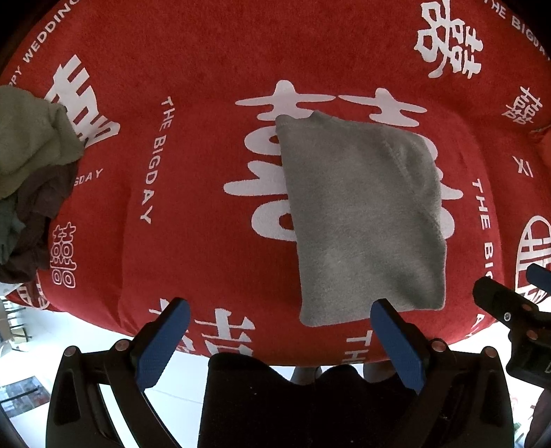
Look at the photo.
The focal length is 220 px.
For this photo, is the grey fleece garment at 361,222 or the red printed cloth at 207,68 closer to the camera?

The grey fleece garment

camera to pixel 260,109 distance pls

About 350 millimeters

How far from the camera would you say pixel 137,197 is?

About 355 millimeters

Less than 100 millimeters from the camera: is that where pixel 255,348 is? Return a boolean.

False

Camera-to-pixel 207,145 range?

About 345 millimeters

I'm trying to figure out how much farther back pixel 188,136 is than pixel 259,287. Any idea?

About 79 millimeters

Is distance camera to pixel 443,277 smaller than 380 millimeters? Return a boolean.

True

